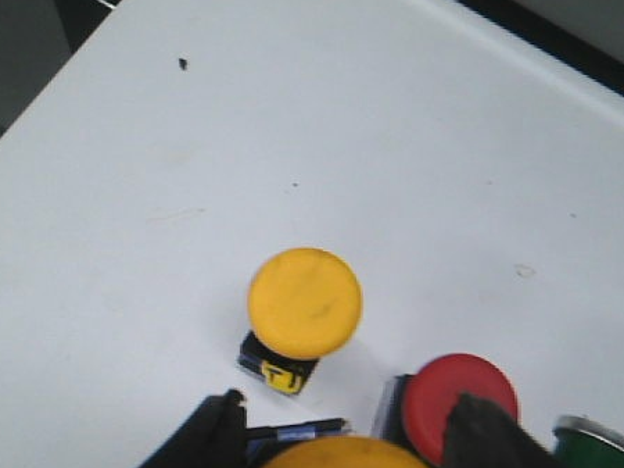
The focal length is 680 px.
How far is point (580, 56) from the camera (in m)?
0.357
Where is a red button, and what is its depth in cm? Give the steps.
Position in the image: (433, 390)
Endpoints: (407, 430), (502, 373)
Span in the image = sqrt((502 - 407)^2 + (430 - 373)^2) = 111 px
Real span: about 3.7 cm
Depth = focal length * real span / span in the image = 680 * 3.7 / 111 = 22.7 cm
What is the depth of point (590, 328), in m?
0.315
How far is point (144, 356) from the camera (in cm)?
27.9
